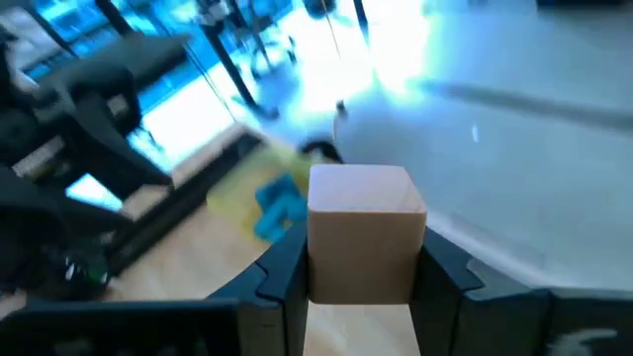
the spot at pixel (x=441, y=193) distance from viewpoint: 1.45 m.
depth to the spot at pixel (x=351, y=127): 2.05 m.
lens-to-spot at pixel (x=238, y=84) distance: 2.49 m.
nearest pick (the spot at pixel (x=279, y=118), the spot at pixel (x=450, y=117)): The spot at pixel (x=450, y=117).
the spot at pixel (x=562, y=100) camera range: 1.60 m.
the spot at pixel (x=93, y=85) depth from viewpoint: 0.23 m.
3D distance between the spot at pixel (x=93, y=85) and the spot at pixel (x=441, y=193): 1.42 m.
